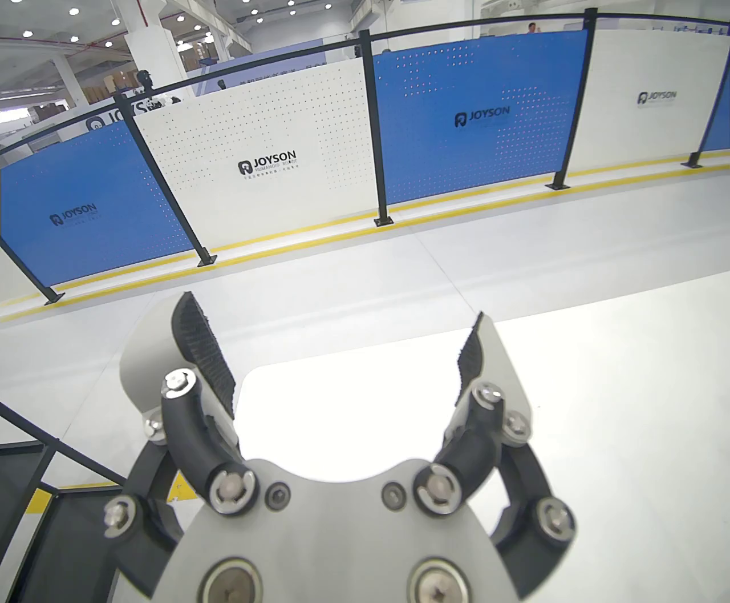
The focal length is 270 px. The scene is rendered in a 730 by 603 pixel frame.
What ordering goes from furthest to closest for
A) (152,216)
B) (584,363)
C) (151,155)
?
(152,216)
(151,155)
(584,363)

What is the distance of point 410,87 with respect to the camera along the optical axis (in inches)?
63.51

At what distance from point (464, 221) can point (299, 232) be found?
121.9 cm

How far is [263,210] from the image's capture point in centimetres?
198.6

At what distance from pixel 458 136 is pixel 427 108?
30.1cm

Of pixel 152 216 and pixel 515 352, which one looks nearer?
pixel 515 352

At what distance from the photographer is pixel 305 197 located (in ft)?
6.449

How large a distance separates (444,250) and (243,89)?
1518 mm

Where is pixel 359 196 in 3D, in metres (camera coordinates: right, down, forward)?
(0.106, -0.799, 2.009)

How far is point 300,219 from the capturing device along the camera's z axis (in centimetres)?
206.9

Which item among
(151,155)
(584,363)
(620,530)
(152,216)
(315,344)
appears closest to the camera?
(620,530)

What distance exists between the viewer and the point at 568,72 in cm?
162.5

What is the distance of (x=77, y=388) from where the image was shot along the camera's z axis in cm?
140.3

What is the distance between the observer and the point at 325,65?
1498mm

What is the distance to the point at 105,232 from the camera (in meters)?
1.878

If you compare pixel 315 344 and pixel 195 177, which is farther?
pixel 195 177

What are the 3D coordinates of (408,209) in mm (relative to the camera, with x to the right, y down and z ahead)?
(492, -742, 2109)

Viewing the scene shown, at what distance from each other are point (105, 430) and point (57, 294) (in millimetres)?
1729

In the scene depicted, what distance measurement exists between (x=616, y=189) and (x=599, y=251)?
91.5 centimetres

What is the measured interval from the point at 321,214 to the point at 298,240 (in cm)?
26.3

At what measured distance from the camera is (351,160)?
1.841m

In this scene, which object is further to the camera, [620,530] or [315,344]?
[315,344]

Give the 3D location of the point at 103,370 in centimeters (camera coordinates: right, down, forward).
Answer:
(-135.3, 36.6, 145.9)
